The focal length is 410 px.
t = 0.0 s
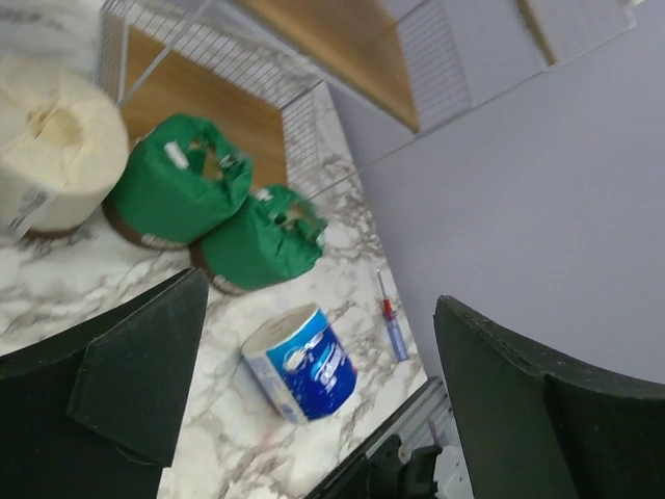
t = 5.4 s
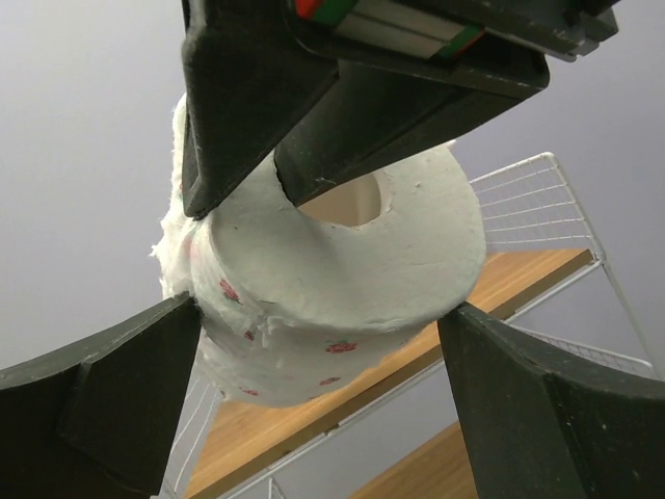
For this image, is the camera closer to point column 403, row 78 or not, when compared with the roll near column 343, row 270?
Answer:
yes
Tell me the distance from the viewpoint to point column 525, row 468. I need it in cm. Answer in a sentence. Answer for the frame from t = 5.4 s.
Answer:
Judging by eye, point column 525, row 468 is 8 cm from the camera.
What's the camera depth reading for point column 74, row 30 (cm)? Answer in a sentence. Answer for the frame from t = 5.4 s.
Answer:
The camera is separated from point column 74, row 30 by 47 cm.
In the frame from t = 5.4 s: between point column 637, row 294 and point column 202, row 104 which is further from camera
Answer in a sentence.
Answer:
Depth comparison of point column 637, row 294 and point column 202, row 104: the farther is point column 637, row 294.
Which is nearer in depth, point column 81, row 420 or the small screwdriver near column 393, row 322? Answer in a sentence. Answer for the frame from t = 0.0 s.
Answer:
Of the small screwdriver near column 393, row 322 and point column 81, row 420, the one nearer the lens is point column 81, row 420.
